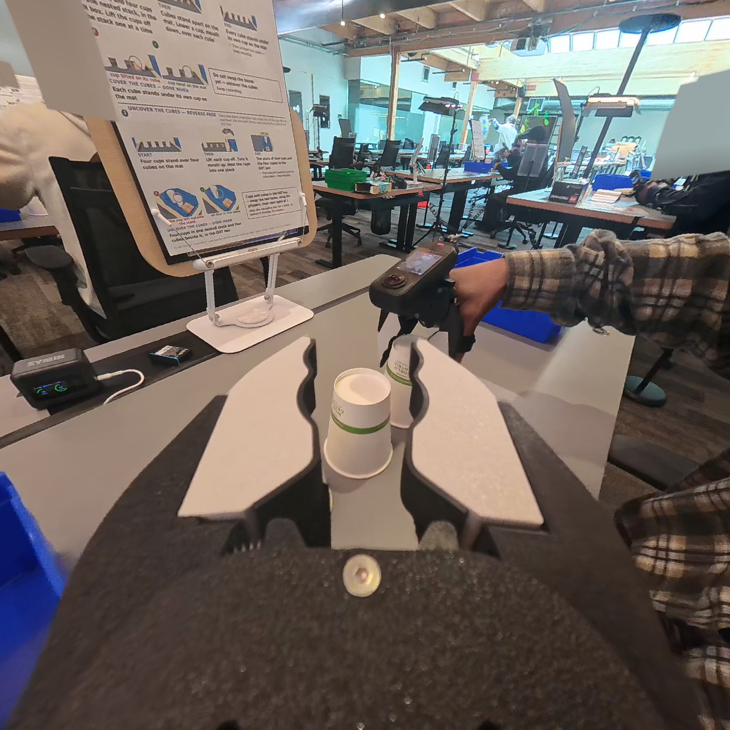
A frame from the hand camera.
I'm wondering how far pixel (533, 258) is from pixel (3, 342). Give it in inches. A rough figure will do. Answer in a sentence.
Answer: Pixel (533, 258) lies at a distance from pixel (3, 342) of about 60 in.
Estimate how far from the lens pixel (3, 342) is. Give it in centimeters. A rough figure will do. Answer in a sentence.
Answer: In camera coordinates, pixel (3, 342) has a depth of 101 cm.
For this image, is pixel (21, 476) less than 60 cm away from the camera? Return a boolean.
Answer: true
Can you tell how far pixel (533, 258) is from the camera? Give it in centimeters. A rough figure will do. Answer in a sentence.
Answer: Pixel (533, 258) appears at a camera distance of 35 cm.
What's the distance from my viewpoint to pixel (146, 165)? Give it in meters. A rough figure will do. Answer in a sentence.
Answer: The camera sees pixel (146, 165) at a depth of 0.40 m.
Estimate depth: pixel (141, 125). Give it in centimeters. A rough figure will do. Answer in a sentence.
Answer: The distance between the lens and pixel (141, 125) is 39 cm.
